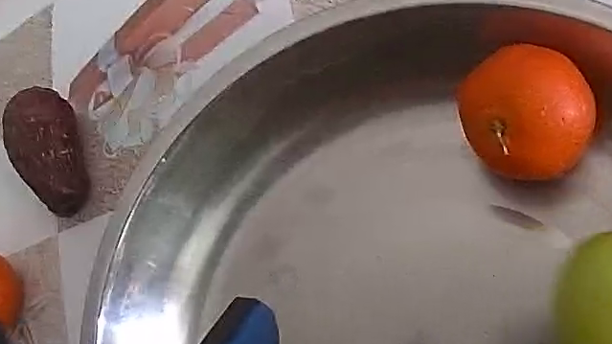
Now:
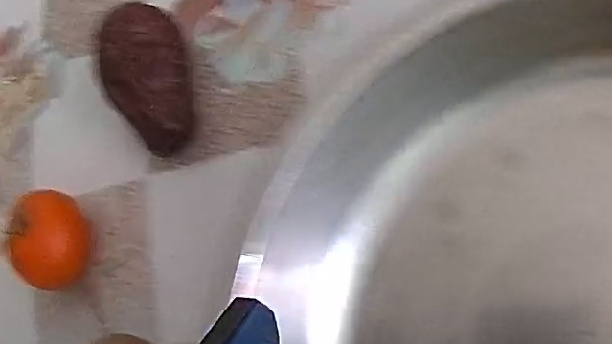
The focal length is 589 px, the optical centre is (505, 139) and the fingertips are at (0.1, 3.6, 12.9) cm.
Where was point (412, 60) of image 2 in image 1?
[216, 117]
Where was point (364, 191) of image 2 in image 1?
[197, 235]
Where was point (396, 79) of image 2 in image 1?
[208, 135]
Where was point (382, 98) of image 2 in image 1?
[200, 153]
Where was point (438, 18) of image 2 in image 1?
[237, 75]
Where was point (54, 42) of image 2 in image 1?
out of view
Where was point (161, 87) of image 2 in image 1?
[54, 159]
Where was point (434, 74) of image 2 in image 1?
[246, 125]
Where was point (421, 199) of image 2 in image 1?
[246, 239]
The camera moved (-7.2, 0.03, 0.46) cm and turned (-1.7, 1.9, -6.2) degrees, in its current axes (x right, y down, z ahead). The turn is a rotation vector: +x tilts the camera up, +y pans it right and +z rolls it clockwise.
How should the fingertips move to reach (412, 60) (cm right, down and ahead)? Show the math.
Same point in image 1: (216, 117)
Lens distortion: too large to triangulate
Estimated depth ≈ 16.8 cm
Right of the camera = (x − centre x) × depth ÷ focal length = (412 − 505) × 16.8 ÷ 589 = -2.7 cm
Down from the camera = (y − centre y) × depth ÷ focal length = (60 − 139) × 16.8 ÷ 589 = -2.3 cm
Offset = (right, down, depth) − fingertips = (-2.7, -2.3, 16.8) − (0.1, 3.6, 12.9) = (-2.8, -5.9, 3.9) cm
If I closed now, would that point be between the fingertips? no
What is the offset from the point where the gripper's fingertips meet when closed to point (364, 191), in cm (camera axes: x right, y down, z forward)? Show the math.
Same point in image 1: (197, 235)
Lens distortion: too large to triangulate
Estimated depth ≈ 17.5 cm
Right of the camera = (x − centre x) × depth ÷ focal length = (364 − 505) × 17.5 ÷ 589 = -4.2 cm
Down from the camera = (y − centre y) × depth ÷ focal length = (191 − 139) × 17.5 ÷ 589 = 1.5 cm
Offset = (right, down, depth) − fingertips = (-4.2, 1.5, 17.5) − (0.1, 3.6, 12.9) = (-4.3, -2.1, 4.6) cm
If I closed now, would that point be between the fingertips? no
